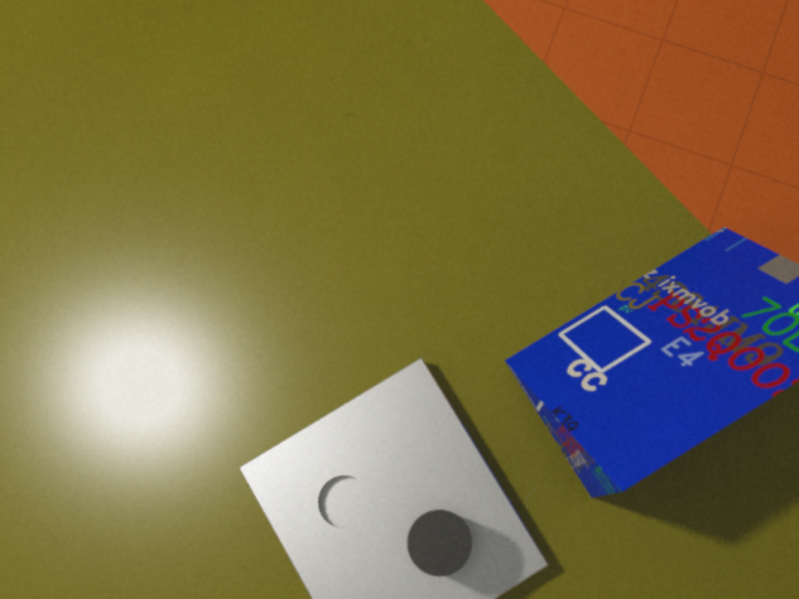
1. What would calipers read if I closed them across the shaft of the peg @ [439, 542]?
about 2 centimeters
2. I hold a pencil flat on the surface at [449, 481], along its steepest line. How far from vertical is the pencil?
about 90 deg
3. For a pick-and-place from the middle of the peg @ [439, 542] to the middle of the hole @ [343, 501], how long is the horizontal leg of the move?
about 3 centimeters
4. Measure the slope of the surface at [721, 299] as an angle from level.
about 52 deg
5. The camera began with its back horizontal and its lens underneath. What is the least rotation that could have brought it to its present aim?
about 13 deg
